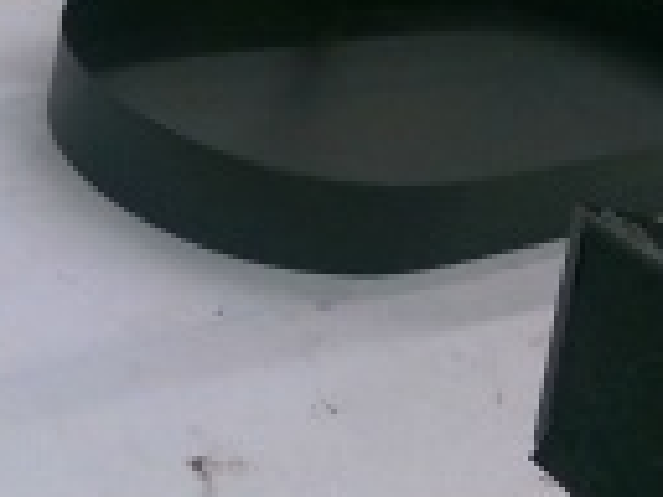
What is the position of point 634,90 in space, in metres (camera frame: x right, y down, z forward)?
(0.116, -0.063, 0.499)

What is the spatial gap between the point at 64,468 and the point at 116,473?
0.44 inches

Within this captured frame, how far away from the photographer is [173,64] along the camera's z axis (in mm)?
410

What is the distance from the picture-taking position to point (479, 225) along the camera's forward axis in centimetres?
33.9

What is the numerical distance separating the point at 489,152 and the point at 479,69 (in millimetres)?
72

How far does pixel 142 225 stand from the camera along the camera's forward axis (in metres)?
0.317

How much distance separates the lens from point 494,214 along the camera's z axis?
1.122 ft

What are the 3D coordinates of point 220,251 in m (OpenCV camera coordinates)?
(-0.032, 0.001, 0.316)

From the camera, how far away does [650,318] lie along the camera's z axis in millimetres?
101

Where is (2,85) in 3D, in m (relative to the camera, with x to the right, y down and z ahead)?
(-0.110, -0.055, 0.365)

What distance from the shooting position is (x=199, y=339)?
0.927 ft

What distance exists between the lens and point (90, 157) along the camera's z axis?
1.063 ft

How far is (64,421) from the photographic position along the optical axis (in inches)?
9.60

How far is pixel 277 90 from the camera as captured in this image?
415 mm
